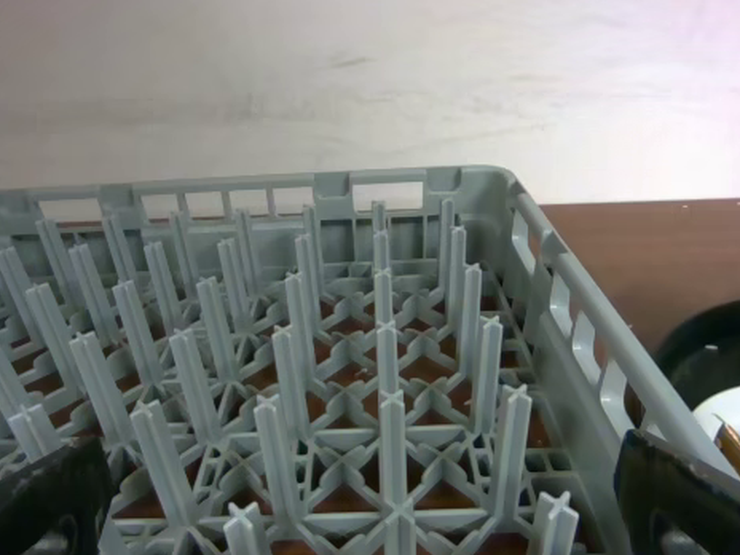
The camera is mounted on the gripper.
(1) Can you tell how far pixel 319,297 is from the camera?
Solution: 16.7 inches
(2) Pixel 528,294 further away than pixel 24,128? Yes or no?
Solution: no
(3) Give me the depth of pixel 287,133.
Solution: 23.1 inches
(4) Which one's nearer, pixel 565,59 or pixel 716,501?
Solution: pixel 716,501
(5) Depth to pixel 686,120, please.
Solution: 22.3 inches
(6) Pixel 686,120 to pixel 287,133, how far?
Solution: 17.4 inches
